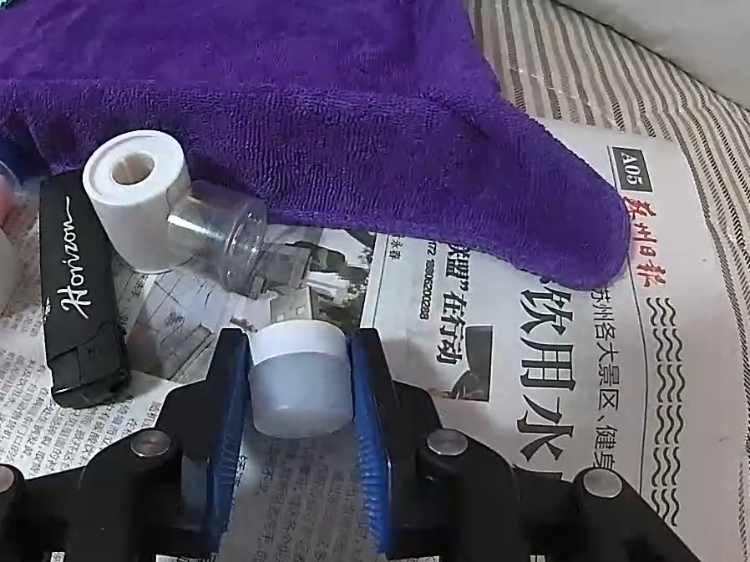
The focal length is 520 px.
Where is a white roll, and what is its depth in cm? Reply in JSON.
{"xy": [137, 176], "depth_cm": 13.9}
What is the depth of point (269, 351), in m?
0.107
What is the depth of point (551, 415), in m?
0.111
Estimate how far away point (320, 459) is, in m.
0.110
